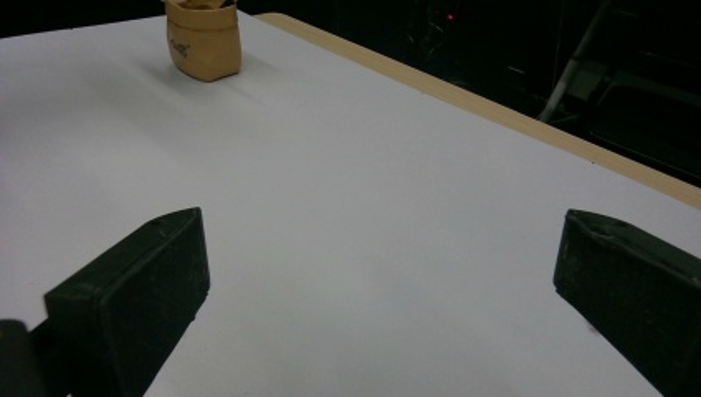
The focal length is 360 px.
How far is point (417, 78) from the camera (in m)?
0.518
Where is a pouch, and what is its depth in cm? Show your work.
Location: (202, 42)
Edges: (167, 42), (238, 37)
Apparent size = √((238 - 167)² + (42 - 37)²) = 71 px
Real size ≈ 7.8 cm
Distance from the camera = focal length × real size / apparent size = 360 × 7.8 / 71 = 39.5 cm
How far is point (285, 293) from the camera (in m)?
0.217
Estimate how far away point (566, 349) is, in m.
0.208
